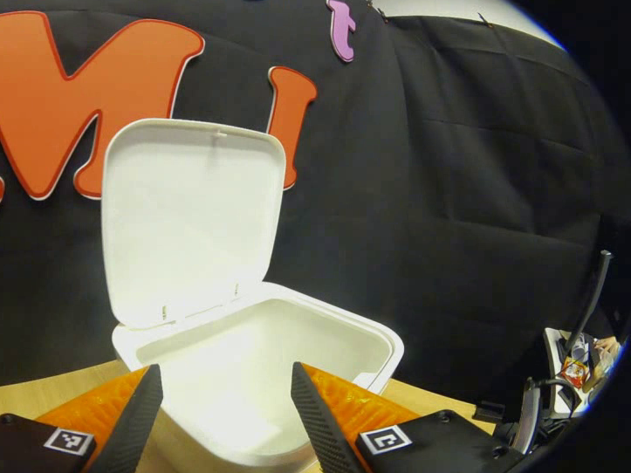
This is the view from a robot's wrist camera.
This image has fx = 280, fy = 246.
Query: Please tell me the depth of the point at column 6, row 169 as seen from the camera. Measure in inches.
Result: 6.1
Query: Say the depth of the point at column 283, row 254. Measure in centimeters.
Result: 69.6
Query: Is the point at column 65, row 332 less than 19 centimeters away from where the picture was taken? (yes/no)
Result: No.
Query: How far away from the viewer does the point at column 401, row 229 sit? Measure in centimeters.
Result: 90.6
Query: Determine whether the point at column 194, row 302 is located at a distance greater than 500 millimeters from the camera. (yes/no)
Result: No.
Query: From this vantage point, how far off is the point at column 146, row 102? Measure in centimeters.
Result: 28.6
